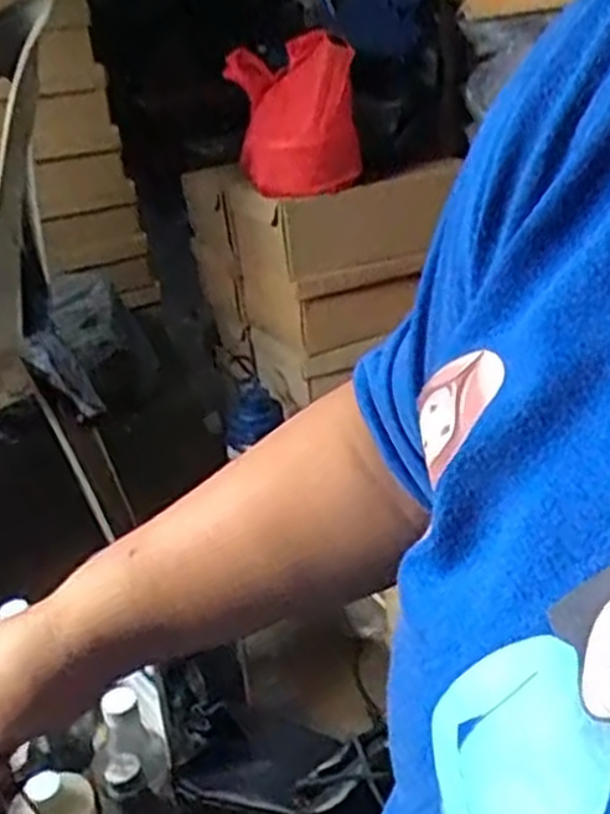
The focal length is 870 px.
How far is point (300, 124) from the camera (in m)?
1.03
